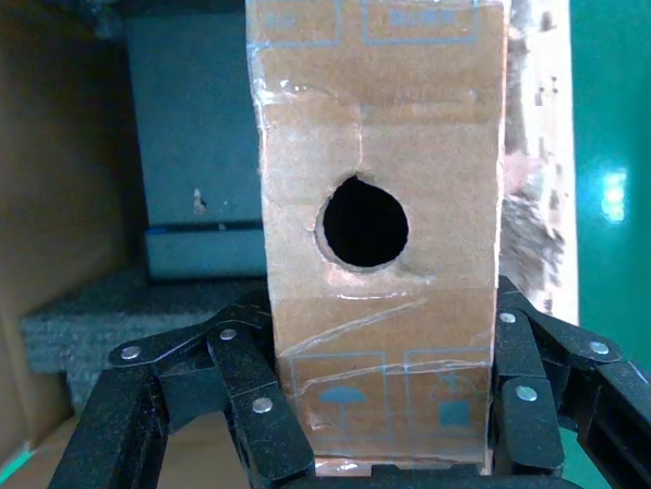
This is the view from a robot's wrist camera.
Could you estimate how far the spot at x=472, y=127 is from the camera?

8.9 cm

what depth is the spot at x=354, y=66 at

8.8 cm

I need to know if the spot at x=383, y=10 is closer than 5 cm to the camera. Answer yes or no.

no

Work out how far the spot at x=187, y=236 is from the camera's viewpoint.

37.8 cm

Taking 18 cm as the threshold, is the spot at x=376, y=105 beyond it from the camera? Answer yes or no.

no

